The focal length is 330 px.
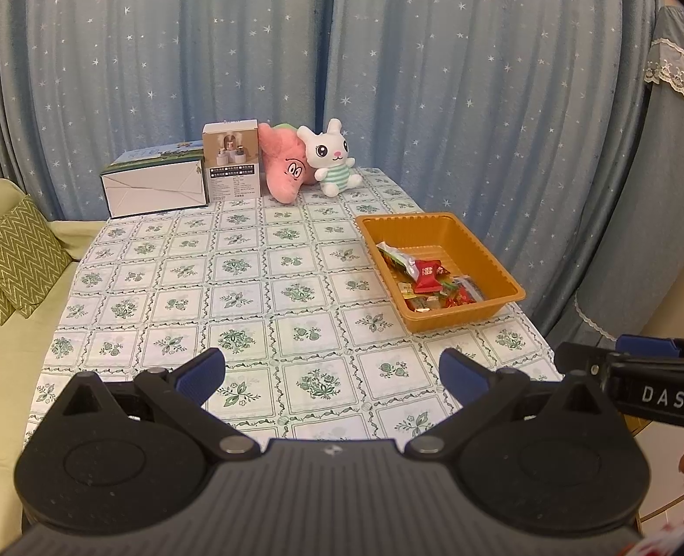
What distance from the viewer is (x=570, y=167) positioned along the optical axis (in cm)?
95.8

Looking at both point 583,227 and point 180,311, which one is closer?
point 180,311

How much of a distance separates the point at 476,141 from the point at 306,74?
589mm

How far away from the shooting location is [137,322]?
44.0 centimetres

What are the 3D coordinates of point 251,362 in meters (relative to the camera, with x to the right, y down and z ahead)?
(-0.119, 0.112, 0.412)

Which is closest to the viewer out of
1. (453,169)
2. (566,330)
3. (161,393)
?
(161,393)

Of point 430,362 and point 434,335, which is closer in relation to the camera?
point 430,362

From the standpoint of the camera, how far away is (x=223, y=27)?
71.6 cm

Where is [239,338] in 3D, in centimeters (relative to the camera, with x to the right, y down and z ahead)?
(-14.5, 8.6, 44.3)

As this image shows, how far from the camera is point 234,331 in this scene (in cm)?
45.2

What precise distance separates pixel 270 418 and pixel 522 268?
4.180 feet

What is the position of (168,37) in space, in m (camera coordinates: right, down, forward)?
(-0.545, -0.760, 0.713)

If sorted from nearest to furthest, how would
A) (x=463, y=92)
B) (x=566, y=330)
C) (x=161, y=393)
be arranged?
1. (x=161, y=393)
2. (x=463, y=92)
3. (x=566, y=330)

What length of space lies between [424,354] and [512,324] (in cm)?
17.8

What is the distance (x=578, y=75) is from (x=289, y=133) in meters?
1.043

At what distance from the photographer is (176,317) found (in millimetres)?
458

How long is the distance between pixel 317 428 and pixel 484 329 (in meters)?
0.301

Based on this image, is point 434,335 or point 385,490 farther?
point 434,335

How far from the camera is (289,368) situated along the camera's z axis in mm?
411

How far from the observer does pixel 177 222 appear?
2.201 ft

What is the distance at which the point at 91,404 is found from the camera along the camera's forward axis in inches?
2.75

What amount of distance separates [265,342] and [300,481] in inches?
16.05

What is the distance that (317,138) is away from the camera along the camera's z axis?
2.424ft
